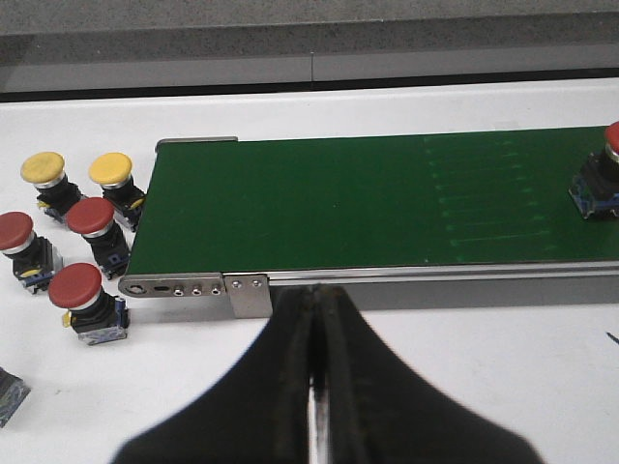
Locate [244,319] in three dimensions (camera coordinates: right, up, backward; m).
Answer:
(-0.058, -0.095, -0.416)

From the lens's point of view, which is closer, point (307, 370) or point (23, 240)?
point (307, 370)

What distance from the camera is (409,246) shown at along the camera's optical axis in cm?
37.6

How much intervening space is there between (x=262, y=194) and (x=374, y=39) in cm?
26.3

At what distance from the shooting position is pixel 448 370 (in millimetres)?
382

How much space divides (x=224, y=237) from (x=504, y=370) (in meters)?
0.248

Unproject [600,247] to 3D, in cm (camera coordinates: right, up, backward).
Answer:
(22.4, -2.9, -36.9)

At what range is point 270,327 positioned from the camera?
95 mm

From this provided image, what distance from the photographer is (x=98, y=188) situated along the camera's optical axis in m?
0.521

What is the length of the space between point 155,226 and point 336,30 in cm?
31.0

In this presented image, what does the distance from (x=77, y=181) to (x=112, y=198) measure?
0.104 meters

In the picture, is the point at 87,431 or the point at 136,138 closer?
the point at 87,431

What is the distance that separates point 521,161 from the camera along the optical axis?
0.430m

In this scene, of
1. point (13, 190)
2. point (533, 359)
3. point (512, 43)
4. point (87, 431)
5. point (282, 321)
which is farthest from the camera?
point (512, 43)

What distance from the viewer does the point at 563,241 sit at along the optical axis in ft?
1.228

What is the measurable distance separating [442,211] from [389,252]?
2.50 inches

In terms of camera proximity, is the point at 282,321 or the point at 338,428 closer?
the point at 338,428

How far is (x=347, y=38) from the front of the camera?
0.556 m

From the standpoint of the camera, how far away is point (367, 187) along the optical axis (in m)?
0.417

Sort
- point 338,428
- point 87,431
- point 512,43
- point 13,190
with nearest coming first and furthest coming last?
1. point 338,428
2. point 87,431
3. point 13,190
4. point 512,43

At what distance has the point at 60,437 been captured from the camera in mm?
359

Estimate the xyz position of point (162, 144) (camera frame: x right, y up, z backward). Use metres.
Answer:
(-0.142, 0.064, -0.459)

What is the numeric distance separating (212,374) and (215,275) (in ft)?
0.284
